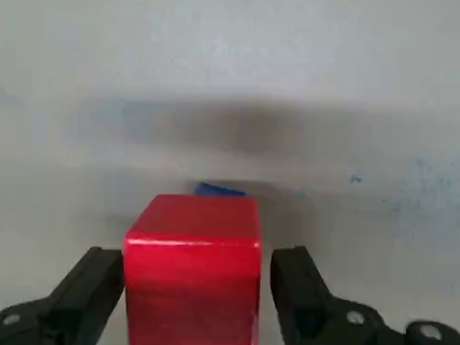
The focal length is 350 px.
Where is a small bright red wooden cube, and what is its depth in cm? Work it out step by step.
Pixel: (193, 245)
Opposite edges: (124, 273), (259, 277)
Apparent size = √((259 − 124)² + (277 − 273)²) = 135 px
Actual size ≈ 4.7 cm
Depth = focal length × actual size / apparent size = 350 × 4.7 / 135 = 12.2 cm
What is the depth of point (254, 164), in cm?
22.0
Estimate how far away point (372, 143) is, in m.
0.21
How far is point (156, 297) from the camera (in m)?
0.12
